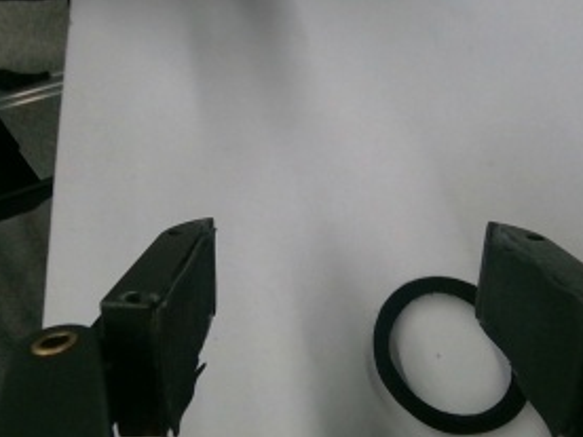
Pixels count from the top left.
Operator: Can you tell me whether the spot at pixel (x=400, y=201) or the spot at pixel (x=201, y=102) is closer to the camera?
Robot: the spot at pixel (x=400, y=201)
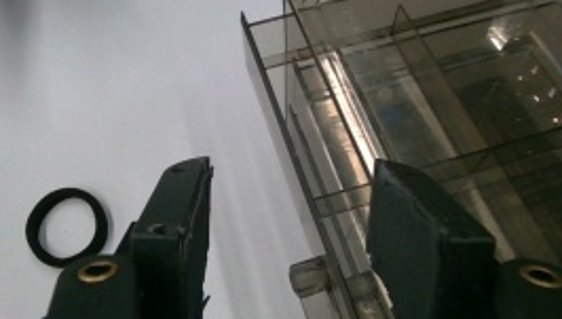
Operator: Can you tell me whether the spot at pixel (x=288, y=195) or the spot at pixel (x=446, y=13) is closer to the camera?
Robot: the spot at pixel (x=446, y=13)
